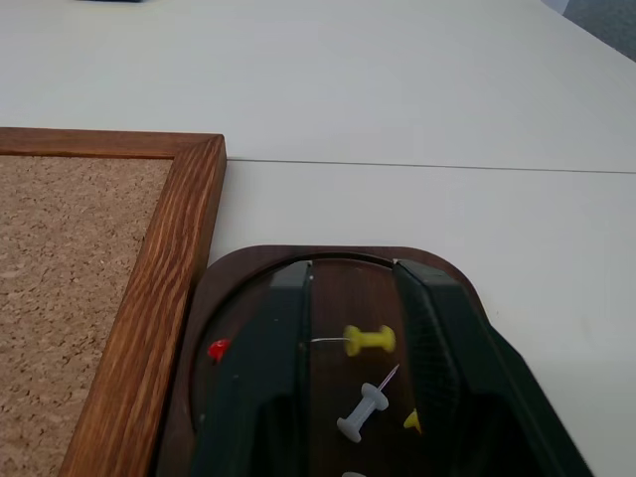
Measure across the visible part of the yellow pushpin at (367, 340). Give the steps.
Physical size ≈ 1.5 cm
Opposite edges: (344, 340), (395, 340)
Size in pixels = 395 − 344 = 51 px
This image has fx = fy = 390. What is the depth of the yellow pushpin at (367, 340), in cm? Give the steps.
Distance from the camera = focal length × physical size / size in pixels = 390 × 1.5 / 51 = 11.5 cm
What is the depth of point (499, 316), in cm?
13.4
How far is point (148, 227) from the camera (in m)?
0.138
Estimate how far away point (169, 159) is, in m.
0.168
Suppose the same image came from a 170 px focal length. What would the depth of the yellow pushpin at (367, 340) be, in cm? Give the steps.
Distance from the camera = focal length × physical size / size in pixels = 170 × 1.5 / 51 = 5.0 cm
